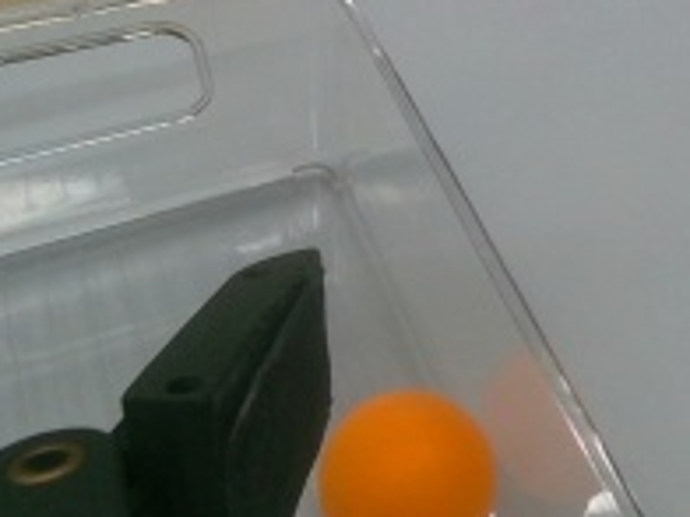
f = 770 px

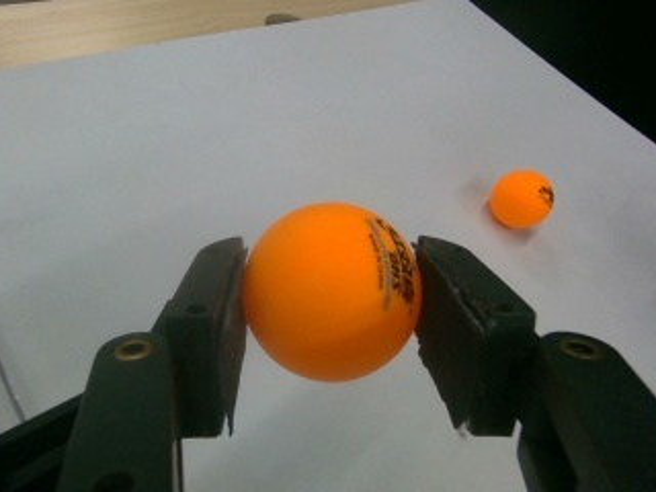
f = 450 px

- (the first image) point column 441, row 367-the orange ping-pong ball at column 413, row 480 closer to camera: the orange ping-pong ball at column 413, row 480
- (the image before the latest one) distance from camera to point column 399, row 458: 16cm
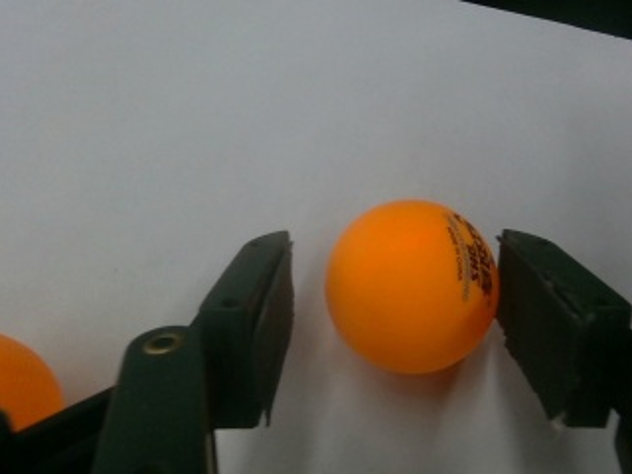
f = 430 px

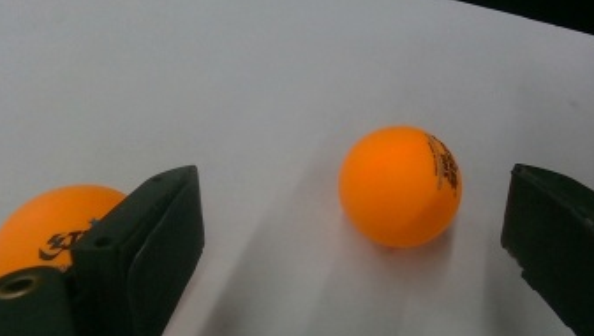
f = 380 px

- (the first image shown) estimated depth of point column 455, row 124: 27cm
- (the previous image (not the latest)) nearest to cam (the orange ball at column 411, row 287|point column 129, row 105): the orange ball at column 411, row 287
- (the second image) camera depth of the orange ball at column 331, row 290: 7cm
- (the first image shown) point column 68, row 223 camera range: 25cm
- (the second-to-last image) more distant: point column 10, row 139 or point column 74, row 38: point column 74, row 38
